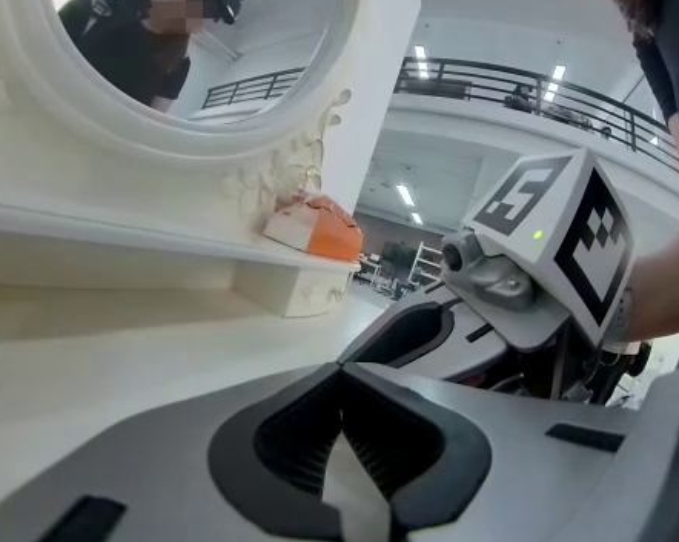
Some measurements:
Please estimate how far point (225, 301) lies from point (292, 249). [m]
0.113 m.
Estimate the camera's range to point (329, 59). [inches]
12.9 in.
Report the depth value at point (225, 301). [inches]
11.2 in.
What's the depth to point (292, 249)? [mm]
309 mm.
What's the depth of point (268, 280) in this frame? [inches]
12.2 in.
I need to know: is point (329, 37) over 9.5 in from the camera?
Yes.
